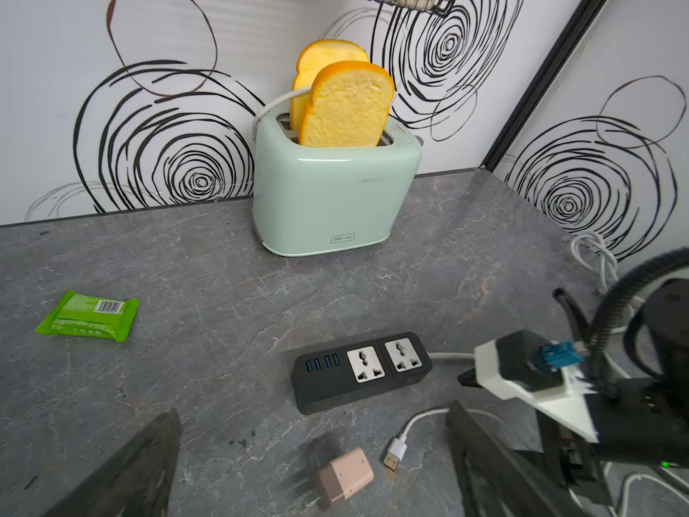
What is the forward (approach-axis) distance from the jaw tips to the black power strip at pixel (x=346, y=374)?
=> 16.2 cm
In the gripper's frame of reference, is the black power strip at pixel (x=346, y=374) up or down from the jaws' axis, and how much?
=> Down: 15.2 cm
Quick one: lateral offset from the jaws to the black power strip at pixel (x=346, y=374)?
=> Right: 3.8 cm
